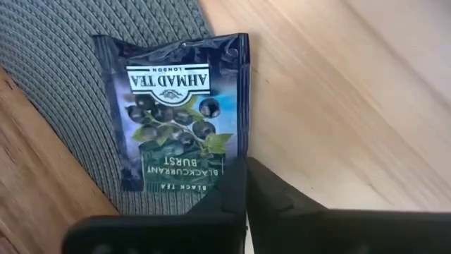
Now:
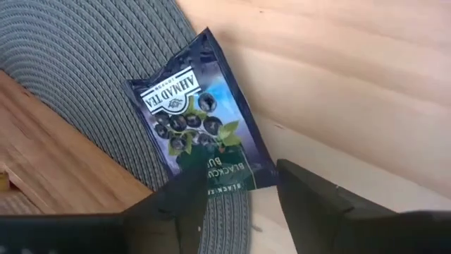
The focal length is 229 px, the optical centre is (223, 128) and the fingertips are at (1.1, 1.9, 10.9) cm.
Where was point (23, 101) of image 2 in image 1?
[5, 96]
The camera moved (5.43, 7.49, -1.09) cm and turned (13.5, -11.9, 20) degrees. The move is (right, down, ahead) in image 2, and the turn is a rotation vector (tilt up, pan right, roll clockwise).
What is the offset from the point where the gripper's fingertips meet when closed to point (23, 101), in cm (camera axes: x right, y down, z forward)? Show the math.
Same point in image 1: (5, 96)
Lens distortion: small
Corrected for the turn = (5, 96) rotated by (-13.5, 11.9, -20) degrees = (87, 210)
Parallax in y = 210 - 101 = 109 px
Pixels from centre = 210 - 128 = 82 px
Depth = (focal length * move down - pixels from centre * move ahead) / parallax = (229 * 7.49 - 82 * (-1.09)) / 109 = (1715.21 - (-89.38)) / 109 = 1804.59 / 109 = 16.6 cm
Right of the camera ~ -14.7 cm
Down from the camera ~ -2.0 cm
From the fingertips = (right, down, depth) - fingertips = (-14.7, -2.0, 16.6) - (1.1, 1.9, 10.9) = (-15.8, -3.9, 5.7) cm
Between the fingers? no
